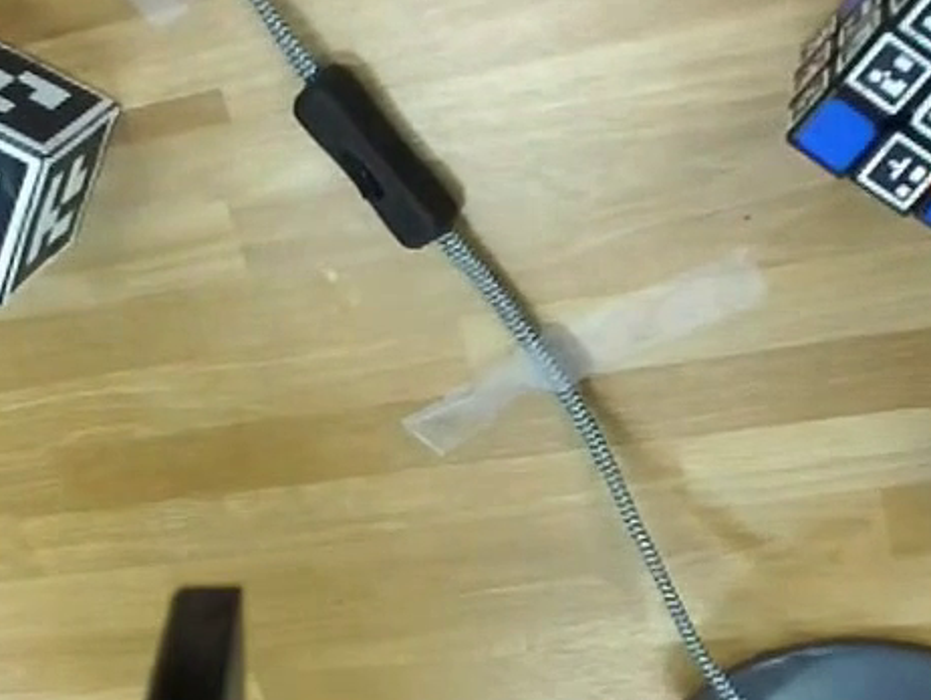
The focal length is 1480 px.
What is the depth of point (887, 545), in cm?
48.5
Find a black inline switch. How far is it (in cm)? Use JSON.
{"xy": [341, 109], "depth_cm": 43.7}
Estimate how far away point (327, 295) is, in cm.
48.7
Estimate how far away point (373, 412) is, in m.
0.504
